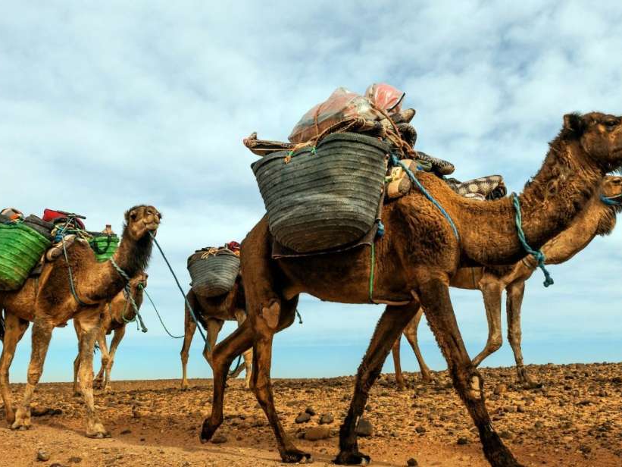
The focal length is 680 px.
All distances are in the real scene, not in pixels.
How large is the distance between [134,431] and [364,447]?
11.7 feet

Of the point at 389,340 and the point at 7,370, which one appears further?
the point at 7,370

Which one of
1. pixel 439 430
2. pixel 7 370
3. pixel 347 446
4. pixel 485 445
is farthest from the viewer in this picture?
pixel 7 370

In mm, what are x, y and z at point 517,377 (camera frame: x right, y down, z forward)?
(3484, 2430, 11458)

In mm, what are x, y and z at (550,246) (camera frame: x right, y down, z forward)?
(4033, 223, 11452)

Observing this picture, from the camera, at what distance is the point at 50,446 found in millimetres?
7945

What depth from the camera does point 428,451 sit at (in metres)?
7.20

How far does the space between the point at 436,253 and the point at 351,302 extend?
1.25 metres

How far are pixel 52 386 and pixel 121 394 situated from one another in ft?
23.0

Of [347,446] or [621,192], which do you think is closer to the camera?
[347,446]

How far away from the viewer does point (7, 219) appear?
10430mm

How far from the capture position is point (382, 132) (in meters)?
6.91

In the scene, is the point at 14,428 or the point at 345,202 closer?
the point at 345,202

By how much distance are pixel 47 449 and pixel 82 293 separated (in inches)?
96.4

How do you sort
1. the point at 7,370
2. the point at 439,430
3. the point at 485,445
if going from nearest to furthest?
1. the point at 485,445
2. the point at 439,430
3. the point at 7,370

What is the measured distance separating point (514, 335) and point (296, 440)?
5.06 m

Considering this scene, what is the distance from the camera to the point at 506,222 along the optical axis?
604 centimetres

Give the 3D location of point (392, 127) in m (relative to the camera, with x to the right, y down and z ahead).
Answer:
(0.88, -1.14, 7.36)

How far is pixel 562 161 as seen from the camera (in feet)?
19.7

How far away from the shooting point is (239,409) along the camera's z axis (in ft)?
34.2

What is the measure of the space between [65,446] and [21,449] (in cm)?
59

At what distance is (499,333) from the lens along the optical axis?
11.2 metres

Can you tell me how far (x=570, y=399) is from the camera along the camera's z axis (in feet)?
31.2
